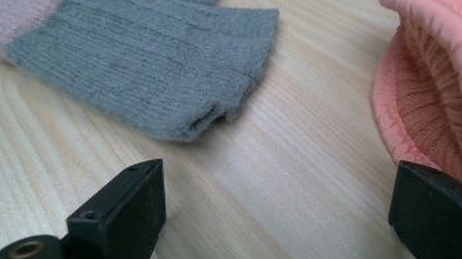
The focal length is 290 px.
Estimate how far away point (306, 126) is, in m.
0.122
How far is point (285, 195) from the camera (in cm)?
10.7
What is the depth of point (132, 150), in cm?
11.7
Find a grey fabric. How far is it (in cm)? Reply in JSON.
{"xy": [158, 58], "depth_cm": 13.1}
